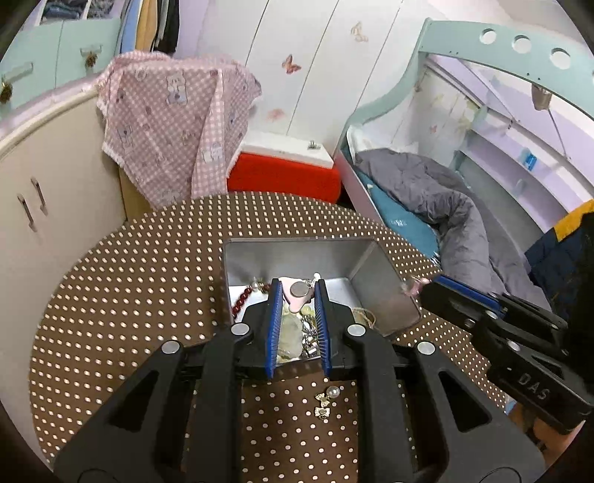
The surface at (196, 95) is how far from the camera?
Answer:
60.1 cm
How much distance separates the camera from the surface at (124, 179)?
Answer:
75.9 cm
Along the viewing direction, how far away is the surface at (329, 268)?
Answer:
22.1 cm
At what distance from the camera does the surface at (272, 188) appear?
Answer:
132.2 cm
quick q: the surface at (208, 241) under 37 cm from the cam?
Answer:
yep
Range to the surface at (188, 73)?
Answer:
54.9 cm
Estimate the camera's range to the surface at (401, 189).
Answer:
109.4 cm
